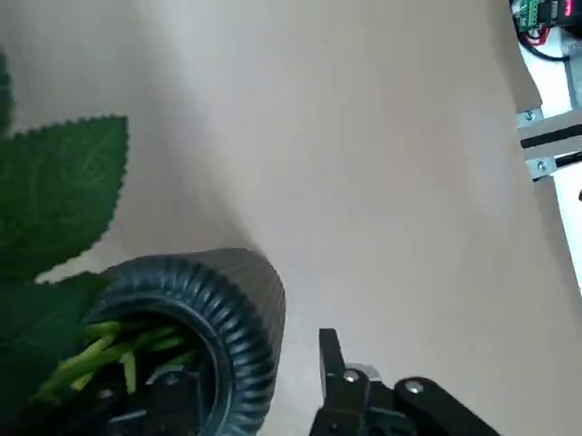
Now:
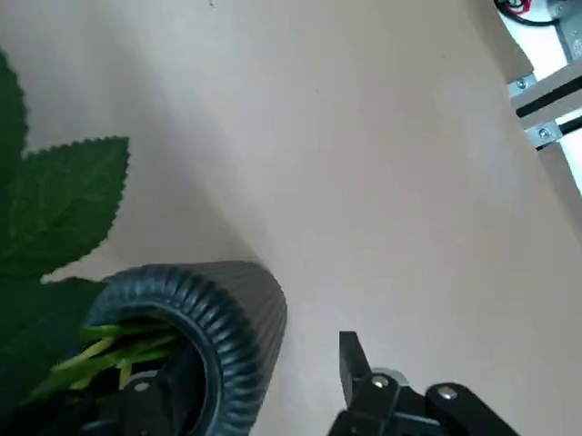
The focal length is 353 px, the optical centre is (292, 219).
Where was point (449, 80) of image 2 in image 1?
[464, 101]
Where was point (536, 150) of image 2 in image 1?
[533, 181]
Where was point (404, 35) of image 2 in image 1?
[428, 49]
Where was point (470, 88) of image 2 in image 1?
[482, 112]
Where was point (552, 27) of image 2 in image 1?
[562, 64]
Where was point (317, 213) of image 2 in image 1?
[322, 215]
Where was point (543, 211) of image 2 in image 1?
[529, 239]
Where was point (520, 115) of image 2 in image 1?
[524, 146]
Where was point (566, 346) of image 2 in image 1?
[528, 366]
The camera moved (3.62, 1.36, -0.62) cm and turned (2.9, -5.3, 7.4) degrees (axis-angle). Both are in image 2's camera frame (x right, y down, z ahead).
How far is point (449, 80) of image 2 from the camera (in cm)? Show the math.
Same point in image 1: (464, 101)
Lens distortion: small
With the camera's turn undone = (464, 101) rotated by (-2.9, 5.3, -7.4) degrees = (486, 91)
Parallax in x = 486 - 449 = 37 px
Pixels from centre = 486 - 292 = 194 px
Depth = (focal length · move right - pixels from centre · move ahead) / parallax = (353 · 3.62 - 194 · (-0.62)) / 37 = (1277.86 - (-120.28)) / 37 = 1398.14 / 37 = 37.8 cm
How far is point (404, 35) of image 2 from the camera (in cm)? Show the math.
Same point in image 1: (428, 49)
Lens distortion: small
With the camera's turn undone = (428, 49) rotated by (-2.9, 5.3, -7.4) degrees = (440, 46)
Parallax in x = 440 - 404 = 36 px
Pixels from centre = 440 - 292 = 148 px
Depth = (focal length · move right - pixels from centre · move ahead) / parallax = (353 · 3.62 - 148 · (-0.62)) / 36 = (1277.86 - (-91.76)) / 36 = 1369.62 / 36 = 38.0 cm
